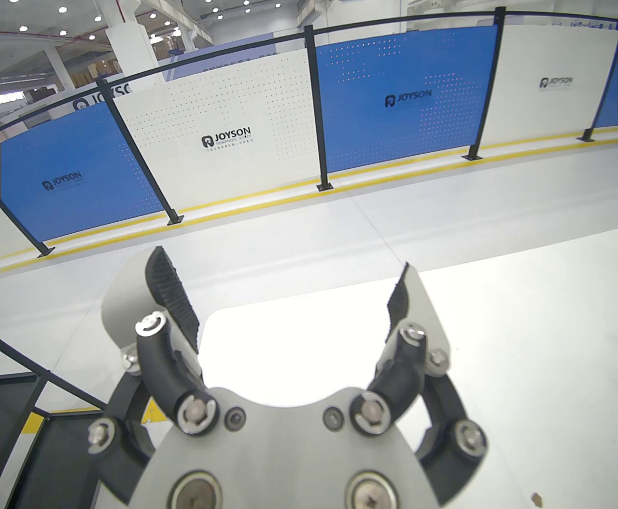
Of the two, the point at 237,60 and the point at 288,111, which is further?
the point at 288,111

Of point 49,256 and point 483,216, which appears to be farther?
point 49,256

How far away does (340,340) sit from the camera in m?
0.383

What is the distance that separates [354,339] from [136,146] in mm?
2103

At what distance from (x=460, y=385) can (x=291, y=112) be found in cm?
190.3

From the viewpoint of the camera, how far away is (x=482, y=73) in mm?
1654

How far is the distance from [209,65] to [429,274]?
183.6 centimetres

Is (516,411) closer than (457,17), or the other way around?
(516,411)

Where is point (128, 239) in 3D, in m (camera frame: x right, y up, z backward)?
(-1.454, 0.157, -1.999)

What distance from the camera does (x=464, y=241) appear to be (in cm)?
134.3

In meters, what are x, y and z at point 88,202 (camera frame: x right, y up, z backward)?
(-1.761, 0.477, -1.900)

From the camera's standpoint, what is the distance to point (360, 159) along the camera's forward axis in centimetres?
199.7

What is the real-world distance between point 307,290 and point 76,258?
206.9 centimetres

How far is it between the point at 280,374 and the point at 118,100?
2075mm

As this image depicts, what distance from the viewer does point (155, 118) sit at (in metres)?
1.607

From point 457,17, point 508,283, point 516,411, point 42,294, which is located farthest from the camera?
point 42,294

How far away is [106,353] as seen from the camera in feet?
3.919

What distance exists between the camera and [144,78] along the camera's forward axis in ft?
4.749

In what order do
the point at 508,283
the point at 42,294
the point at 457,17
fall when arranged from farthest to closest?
the point at 42,294 > the point at 457,17 > the point at 508,283

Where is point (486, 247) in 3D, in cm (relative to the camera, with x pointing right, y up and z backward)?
(111.6, 5.7, -128.4)

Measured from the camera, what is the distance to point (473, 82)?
169.1 centimetres

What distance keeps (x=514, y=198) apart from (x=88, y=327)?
9.695 feet

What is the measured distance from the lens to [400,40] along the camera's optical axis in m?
1.481
